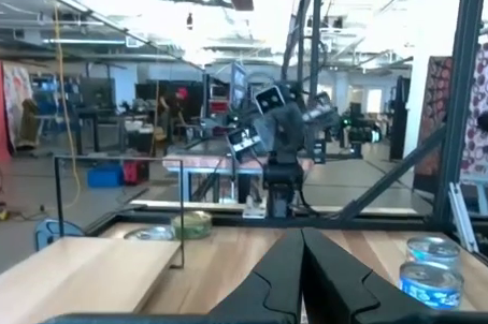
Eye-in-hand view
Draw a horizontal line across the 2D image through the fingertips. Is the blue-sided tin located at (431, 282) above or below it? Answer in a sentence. In the 2D image, the blue-sided tin located at (431, 282) is below the fingertips.
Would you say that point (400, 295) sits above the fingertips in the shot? No.
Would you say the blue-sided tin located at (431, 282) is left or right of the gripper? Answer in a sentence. To reach the blue-sided tin located at (431, 282), the hand has to go right.
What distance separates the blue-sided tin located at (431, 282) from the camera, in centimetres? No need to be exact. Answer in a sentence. From where the picture was taken, the blue-sided tin located at (431, 282) is about 48 cm away.
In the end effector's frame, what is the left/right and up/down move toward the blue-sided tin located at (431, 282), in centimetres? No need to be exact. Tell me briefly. Shift 21 cm to the right and 23 cm down.
